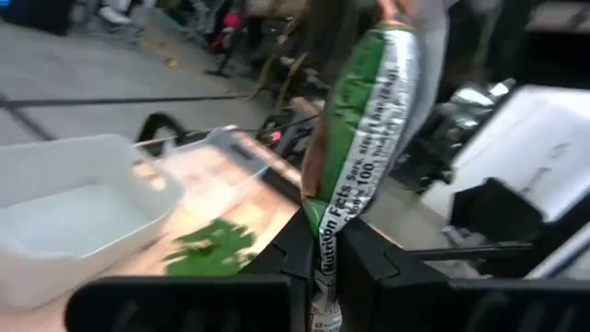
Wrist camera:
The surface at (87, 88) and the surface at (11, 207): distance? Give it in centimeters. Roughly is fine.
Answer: 245 cm
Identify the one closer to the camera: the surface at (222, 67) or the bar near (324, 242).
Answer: the bar near (324, 242)
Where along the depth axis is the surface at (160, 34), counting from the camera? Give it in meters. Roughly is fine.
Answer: 4.17 m
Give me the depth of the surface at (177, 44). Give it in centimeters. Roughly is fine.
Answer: 417 cm
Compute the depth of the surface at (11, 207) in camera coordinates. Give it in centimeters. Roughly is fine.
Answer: 32 cm
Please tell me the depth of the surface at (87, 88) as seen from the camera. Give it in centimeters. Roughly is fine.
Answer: 228 cm
